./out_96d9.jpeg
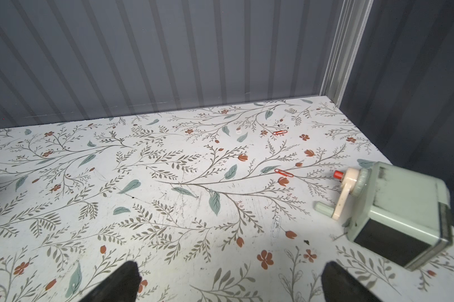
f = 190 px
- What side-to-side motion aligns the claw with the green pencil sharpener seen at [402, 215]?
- The sideways correction needed to align the end effector with the green pencil sharpener seen at [402, 215] is 14.3 centimeters to the right.
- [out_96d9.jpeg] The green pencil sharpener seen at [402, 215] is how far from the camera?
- Relative to the camera, the green pencil sharpener seen at [402, 215] sits at a depth of 15.9 centimeters.
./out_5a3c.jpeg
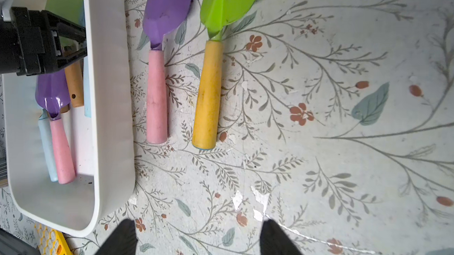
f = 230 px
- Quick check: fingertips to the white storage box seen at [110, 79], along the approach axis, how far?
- The gripper's remaining advance to be level with the white storage box seen at [110, 79] is 18.9 centimeters.
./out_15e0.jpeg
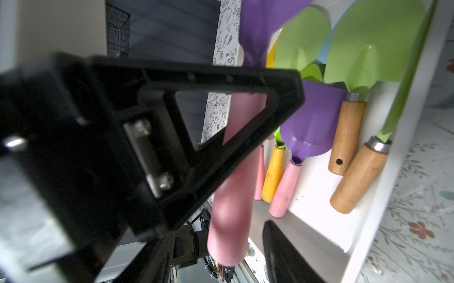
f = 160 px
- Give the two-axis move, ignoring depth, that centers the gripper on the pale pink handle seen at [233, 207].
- The alignment correction needed for the pale pink handle seen at [233, 207] in the gripper's own frame is 0.6 centimeters to the right and 2.4 centimeters up.
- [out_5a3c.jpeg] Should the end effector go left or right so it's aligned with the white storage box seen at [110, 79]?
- The lateral correction needed for the white storage box seen at [110, 79] is to the left.
